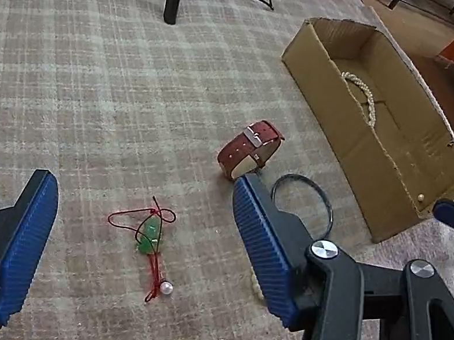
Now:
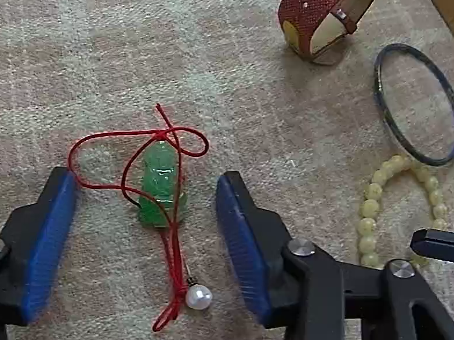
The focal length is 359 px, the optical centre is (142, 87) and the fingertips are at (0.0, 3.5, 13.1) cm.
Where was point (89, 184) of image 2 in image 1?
[117, 230]
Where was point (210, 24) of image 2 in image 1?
[182, 158]
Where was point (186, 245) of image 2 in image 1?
[161, 264]
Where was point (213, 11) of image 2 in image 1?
[184, 151]
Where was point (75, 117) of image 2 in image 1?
[111, 197]
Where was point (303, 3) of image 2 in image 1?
[229, 155]
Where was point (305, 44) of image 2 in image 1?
[229, 174]
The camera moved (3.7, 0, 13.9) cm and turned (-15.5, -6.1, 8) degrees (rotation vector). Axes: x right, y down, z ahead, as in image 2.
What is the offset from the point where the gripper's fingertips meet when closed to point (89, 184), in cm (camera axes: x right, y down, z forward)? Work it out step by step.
Match in image 1: (117, 230)
Lens distortion: small
Without the rotation = (117, 230) rotated by (15.5, 6.1, -8) degrees = (168, 126)
Parallax in x = 168 - 89 = 79 px
Pixels from centre = 168 - 142 = 26 px
Depth = (focal length · move right - pixels from centre · move ahead) / parallax = (359 · 3.7 - 26 · 13.9) / 79 = (1328.3 - 361.4) / 79 = 966.9 / 79 = 12.2 cm
Right of the camera = (x - centre x) · depth / focal length = (89 - 142) · 12.2 / 359 = -1.8 cm
Down from the camera = (y - centre y) · depth / focal length = (184 - 87) · 12.2 / 359 = 3.3 cm
From the fingertips = (right, down, depth) - fingertips = (-1.8, 3.3, 12.2) - (0.0, 3.5, 13.1) = (-1.8, -0.2, -0.9) cm
Between the fingers? yes
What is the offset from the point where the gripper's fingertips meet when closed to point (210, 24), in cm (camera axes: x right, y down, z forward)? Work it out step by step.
Match in image 1: (182, 158)
Lens distortion: too large to triangulate
Estimated depth ≈ 15.2 cm
Right of the camera = (x - centre x) · depth / focal length = (210 - 142) · 15.2 / 359 = 2.9 cm
Down from the camera = (y - centre y) · depth / focal length = (24 - 87) · 15.2 / 359 = -2.7 cm
From the fingertips = (right, down, depth) - fingertips = (2.9, -2.7, 15.2) - (0.0, 3.5, 13.1) = (2.9, -6.2, 2.1) cm
Between the fingers? no
